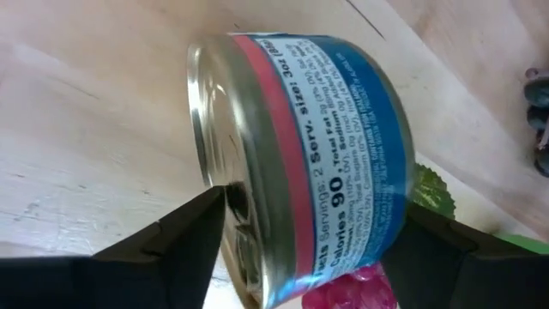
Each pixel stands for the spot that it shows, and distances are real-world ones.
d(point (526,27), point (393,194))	170 mm
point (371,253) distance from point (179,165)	92 mm
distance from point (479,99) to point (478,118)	15 mm
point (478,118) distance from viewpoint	185 mm
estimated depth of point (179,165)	131 mm
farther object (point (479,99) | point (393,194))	point (479,99)
